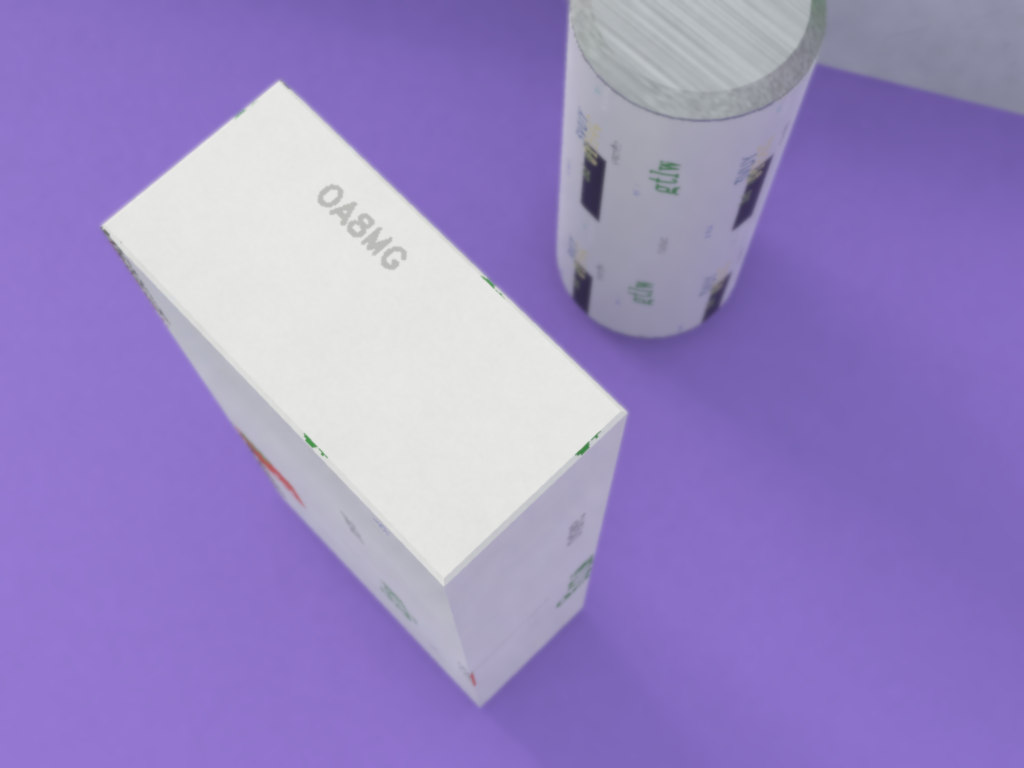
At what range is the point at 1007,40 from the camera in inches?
15.69

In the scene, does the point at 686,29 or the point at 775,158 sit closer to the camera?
the point at 686,29

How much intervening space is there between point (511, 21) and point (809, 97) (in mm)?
95

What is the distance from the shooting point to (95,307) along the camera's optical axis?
41.2cm

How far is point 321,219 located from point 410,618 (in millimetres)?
133

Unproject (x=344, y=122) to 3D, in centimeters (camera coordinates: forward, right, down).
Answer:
(43.0, -5.1, -8.0)

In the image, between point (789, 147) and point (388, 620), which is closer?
point (388, 620)

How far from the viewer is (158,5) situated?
444mm

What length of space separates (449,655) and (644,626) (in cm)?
8.3

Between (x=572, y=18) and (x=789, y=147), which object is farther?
(x=789, y=147)

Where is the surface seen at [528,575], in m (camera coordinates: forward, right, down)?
(0.262, 0.003, 0.036)

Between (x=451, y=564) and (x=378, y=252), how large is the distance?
0.051 metres

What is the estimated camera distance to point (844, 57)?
1.406 feet

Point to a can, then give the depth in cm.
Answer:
[673,149], 29.6 cm

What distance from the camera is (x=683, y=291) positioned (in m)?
0.371

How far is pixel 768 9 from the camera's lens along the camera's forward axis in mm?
287

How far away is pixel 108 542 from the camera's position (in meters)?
0.389

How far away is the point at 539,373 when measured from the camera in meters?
0.216
